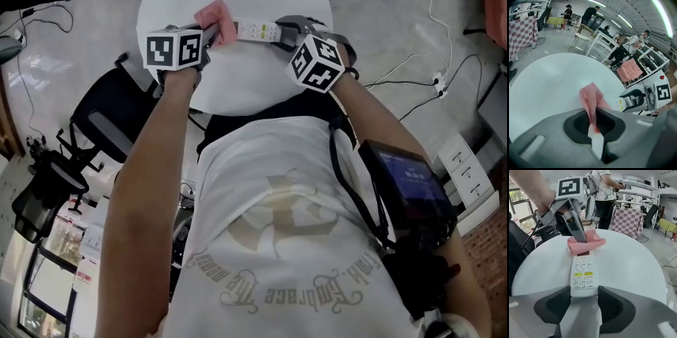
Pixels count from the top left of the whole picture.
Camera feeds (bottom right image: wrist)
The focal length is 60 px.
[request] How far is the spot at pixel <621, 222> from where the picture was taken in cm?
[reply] approx. 133.4 centimetres
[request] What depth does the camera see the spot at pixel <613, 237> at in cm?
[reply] approx. 28.4 centimetres
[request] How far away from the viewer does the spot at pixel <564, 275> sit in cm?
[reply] approx. 14.4 centimetres
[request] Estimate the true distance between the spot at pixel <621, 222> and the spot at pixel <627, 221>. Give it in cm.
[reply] approx. 13.8 centimetres
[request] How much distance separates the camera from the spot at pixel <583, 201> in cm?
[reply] approx. 16.0 centimetres
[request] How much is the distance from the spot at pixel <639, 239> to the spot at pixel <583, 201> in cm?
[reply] approx. 196.9 centimetres
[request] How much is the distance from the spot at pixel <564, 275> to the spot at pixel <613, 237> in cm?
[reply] approx. 25.8 centimetres
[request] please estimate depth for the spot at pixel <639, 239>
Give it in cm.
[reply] approx. 157.7 centimetres
